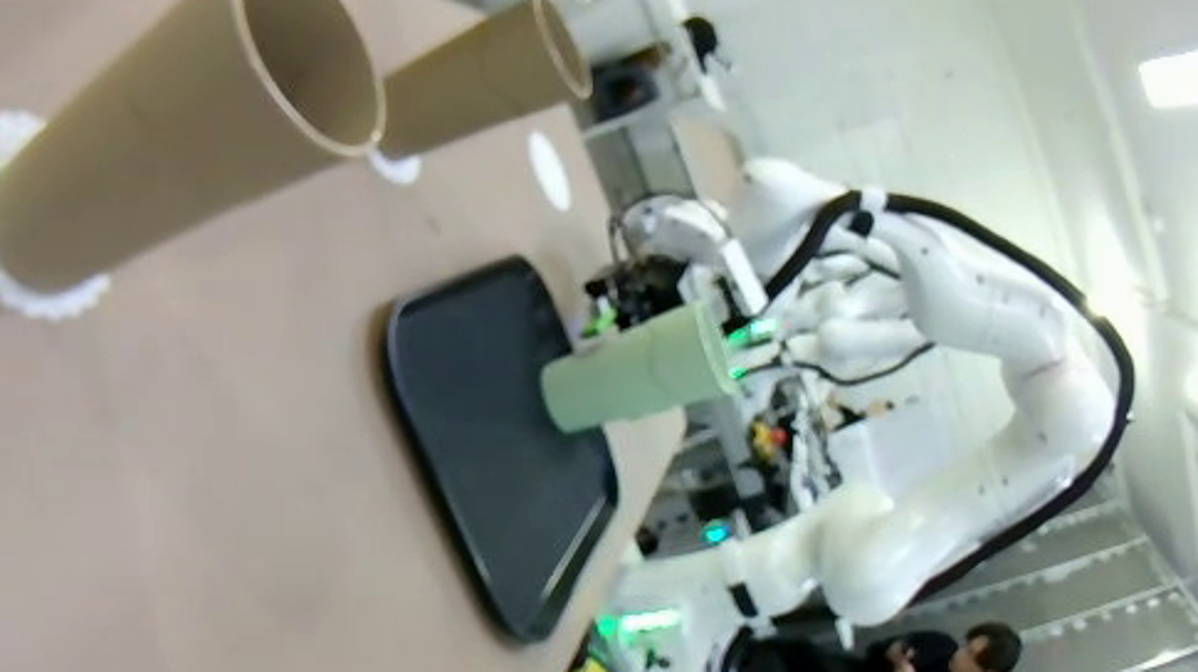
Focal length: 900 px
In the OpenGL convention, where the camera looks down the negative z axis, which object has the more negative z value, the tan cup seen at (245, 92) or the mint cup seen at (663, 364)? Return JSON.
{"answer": "the mint cup"}
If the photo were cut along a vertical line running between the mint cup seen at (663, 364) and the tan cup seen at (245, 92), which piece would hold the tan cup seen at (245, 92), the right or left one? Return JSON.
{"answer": "left"}
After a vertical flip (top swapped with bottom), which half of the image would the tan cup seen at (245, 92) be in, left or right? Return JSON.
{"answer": "left"}
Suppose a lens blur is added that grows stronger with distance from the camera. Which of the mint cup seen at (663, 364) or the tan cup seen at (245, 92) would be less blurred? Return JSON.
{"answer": "the tan cup"}
